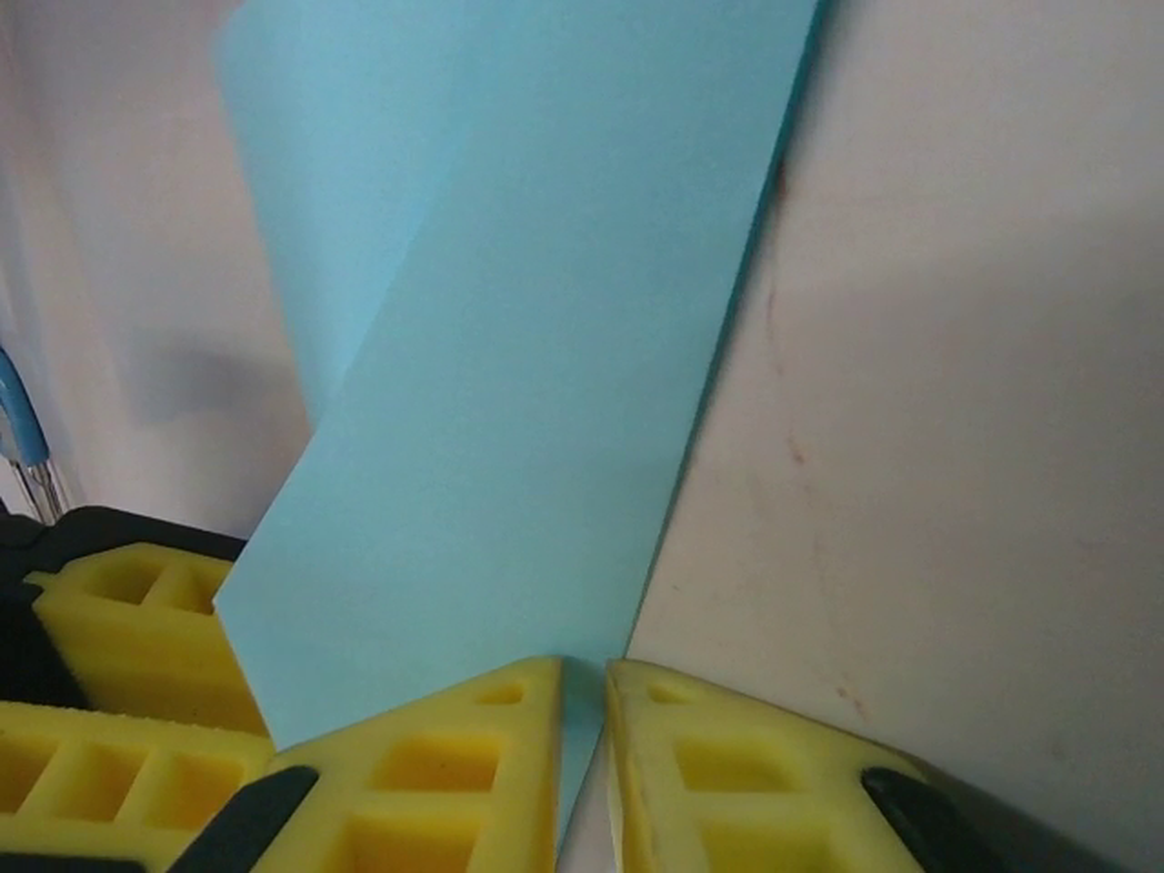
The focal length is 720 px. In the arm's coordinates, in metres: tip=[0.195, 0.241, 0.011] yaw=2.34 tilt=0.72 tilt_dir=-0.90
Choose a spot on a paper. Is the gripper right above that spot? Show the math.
Paper: at (466, 519)
Spot straight below the gripper: (588, 692)
Error right in the picture ≈ -0.012 m
Error up in the picture ≈ 0.025 m
Picture right, in the arm's axes = (cos(yaw), sin(yaw)) = (cos(2.34), sin(2.34)) = (-0.696, 0.718)
Picture up, in the arm's axes = (-sin(yaw), cos(yaw)) = (-0.718, -0.696)
Move = error right × picture right + error up × picture up = -0.012 × (-0.696, 0.718) + 0.025 × (-0.718, -0.696) = (-0.010, -0.026) m
Goal = tip + move = (0.195, 0.241) + (-0.010, -0.026) = (0.185, 0.215) m
Length of the move = √((-0.010)² + (-0.026)²) = 0.028 m
Lined up (within 0.02 m)? 0.028 ≥ 0.02, so no
